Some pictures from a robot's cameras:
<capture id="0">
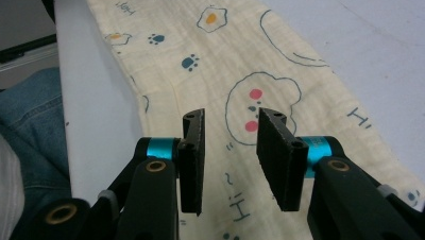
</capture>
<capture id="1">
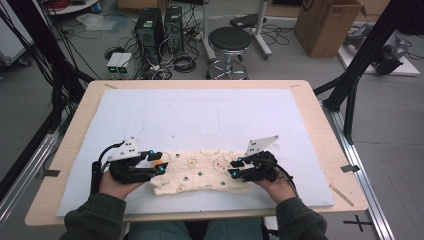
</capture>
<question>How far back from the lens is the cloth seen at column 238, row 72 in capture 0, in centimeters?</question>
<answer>Depth: 18.5 centimetres.</answer>
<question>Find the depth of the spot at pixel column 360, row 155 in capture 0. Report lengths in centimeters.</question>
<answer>Close to 12.7 centimetres.</answer>
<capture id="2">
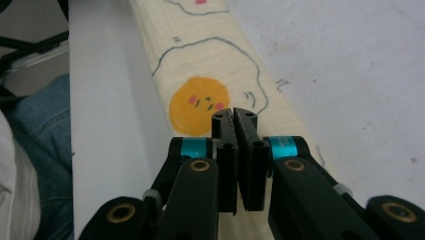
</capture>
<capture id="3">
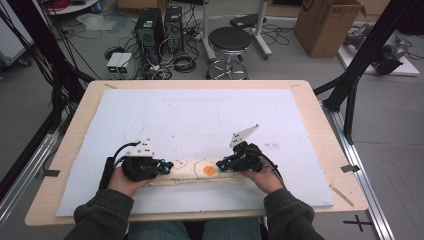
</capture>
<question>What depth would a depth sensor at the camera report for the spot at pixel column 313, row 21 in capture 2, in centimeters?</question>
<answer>It's roughly 17.8 centimetres from the lens.</answer>
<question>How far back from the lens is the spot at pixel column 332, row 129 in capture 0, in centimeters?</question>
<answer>About 14.7 centimetres from the camera.</answer>
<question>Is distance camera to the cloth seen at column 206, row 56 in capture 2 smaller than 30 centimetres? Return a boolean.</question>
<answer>true</answer>
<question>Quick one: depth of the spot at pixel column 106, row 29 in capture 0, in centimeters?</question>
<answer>Roughly 23.7 centimetres.</answer>
